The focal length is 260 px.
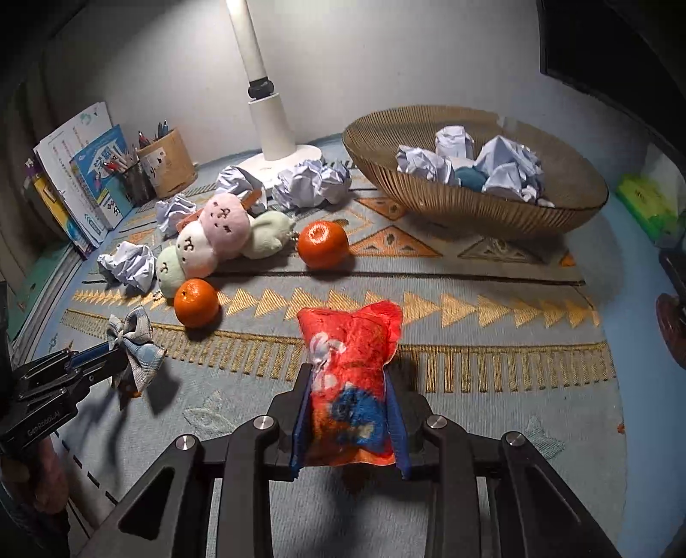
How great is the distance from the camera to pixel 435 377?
0.144m

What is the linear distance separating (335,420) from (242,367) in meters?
0.100

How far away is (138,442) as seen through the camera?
13.5cm

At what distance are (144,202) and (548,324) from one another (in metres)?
0.693

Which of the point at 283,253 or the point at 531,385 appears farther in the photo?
the point at 283,253

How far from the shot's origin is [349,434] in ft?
0.298

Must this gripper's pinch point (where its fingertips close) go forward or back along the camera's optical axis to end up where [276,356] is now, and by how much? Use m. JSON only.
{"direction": "forward", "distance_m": 0.038}

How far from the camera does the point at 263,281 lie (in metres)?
0.212

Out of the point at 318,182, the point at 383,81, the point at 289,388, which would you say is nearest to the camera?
the point at 289,388

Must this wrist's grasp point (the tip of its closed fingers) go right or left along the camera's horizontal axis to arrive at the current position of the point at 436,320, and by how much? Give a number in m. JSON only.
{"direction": "right", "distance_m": 0.058}

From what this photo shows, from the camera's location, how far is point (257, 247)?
20.6 cm

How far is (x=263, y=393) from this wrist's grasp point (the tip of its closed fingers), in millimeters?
61

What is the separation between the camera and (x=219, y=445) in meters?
0.070

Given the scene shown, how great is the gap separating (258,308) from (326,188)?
13.2 centimetres

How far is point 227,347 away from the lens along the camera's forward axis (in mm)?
177

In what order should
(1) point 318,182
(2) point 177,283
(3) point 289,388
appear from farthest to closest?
1. (1) point 318,182
2. (2) point 177,283
3. (3) point 289,388

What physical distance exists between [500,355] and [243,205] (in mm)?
222

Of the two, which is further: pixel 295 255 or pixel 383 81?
pixel 383 81

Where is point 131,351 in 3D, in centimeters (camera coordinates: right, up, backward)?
(-15.8, -3.5, -14.5)

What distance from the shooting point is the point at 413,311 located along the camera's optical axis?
0.173 meters

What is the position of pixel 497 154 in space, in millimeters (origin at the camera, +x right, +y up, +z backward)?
(132, 131, -176)

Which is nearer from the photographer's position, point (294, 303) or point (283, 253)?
point (294, 303)

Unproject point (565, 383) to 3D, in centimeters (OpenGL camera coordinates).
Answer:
(14.2, -5.1, -12.1)

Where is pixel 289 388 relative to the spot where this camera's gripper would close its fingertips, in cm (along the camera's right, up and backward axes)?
(-3.6, -1.5, -2.4)

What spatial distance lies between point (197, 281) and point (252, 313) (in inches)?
2.05

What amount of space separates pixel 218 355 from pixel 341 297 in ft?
0.328

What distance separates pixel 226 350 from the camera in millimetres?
176
